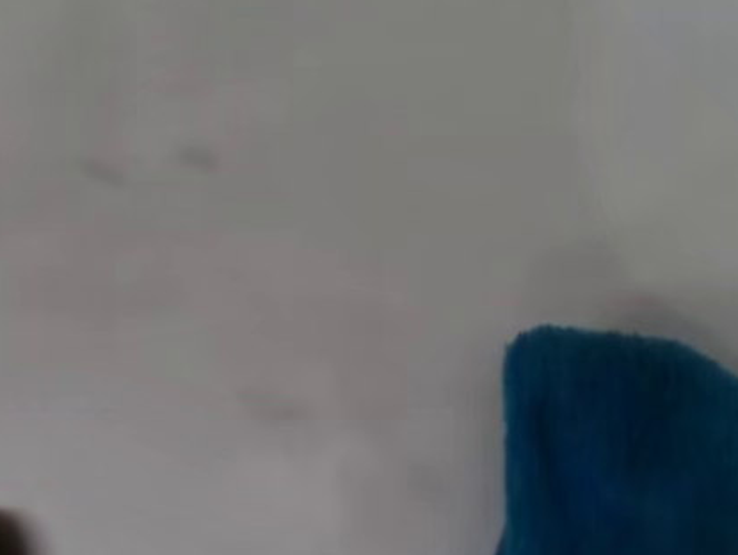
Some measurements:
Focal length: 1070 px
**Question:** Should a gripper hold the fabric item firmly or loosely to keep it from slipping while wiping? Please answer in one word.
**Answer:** Firmly

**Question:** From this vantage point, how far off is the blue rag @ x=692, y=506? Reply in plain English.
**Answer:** It's about 20.8 cm away.

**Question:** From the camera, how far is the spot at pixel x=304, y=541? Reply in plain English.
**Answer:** I'd say 22.5 cm.

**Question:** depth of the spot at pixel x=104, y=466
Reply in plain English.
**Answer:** Roughly 22.7 cm from the viewpoint.

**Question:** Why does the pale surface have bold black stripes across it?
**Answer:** The pale surface does not have bold black stripes; it shows only faint, blurry smudges.

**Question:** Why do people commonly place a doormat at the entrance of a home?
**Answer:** People commonly place a doormat there so that visitors can wipe dirt and moisture from their shoes before entering.

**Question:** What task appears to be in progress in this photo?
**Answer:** The task appears to be wiping or cleaning a pale, smudged surface with a cloth.

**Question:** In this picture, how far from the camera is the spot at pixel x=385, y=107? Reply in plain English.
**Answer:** Depth: 22.9 cm.

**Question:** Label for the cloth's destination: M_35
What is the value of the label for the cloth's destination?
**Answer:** The label for the cloth's destination is M_35.

